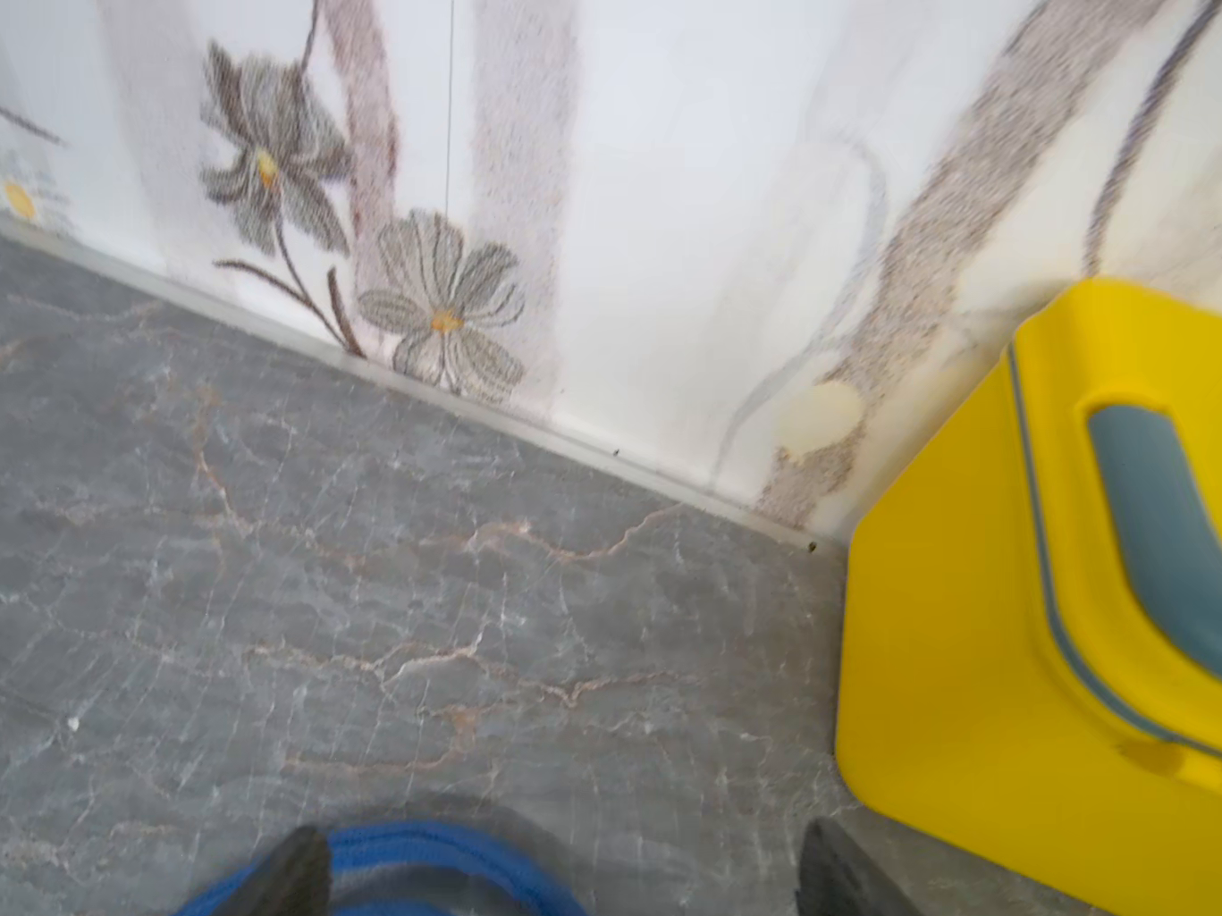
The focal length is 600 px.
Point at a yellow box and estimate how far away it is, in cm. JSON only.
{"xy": [1123, 657], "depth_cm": 14.5}
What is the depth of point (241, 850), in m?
0.21
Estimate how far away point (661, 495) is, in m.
0.33
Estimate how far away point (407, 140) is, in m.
0.28
